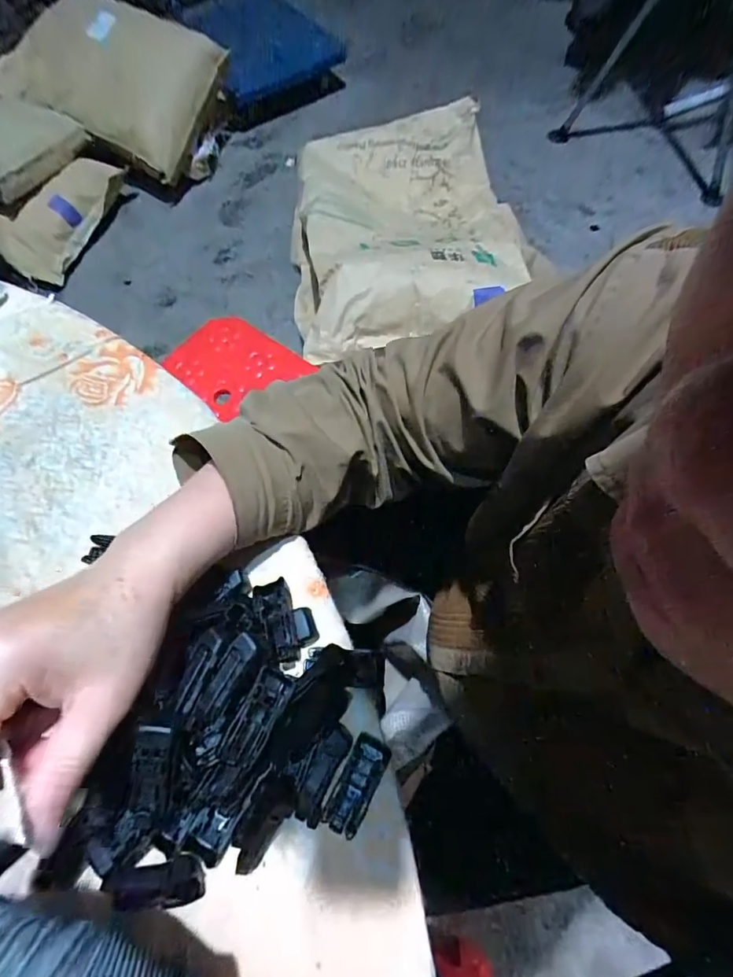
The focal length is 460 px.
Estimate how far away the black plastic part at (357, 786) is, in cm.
25.2
